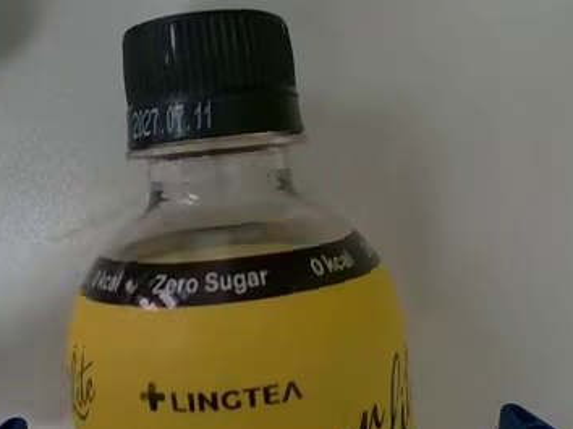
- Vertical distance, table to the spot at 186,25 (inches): 1.8
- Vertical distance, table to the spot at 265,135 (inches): 1.8
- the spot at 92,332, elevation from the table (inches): 2.0
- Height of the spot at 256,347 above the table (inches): 2.5
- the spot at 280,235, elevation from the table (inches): 2.0
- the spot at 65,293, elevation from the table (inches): 0.0
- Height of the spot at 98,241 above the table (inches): 0.0
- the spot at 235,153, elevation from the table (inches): 1.8
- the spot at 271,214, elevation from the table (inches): 1.8
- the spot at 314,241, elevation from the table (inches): 2.0
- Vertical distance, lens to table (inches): 5.9
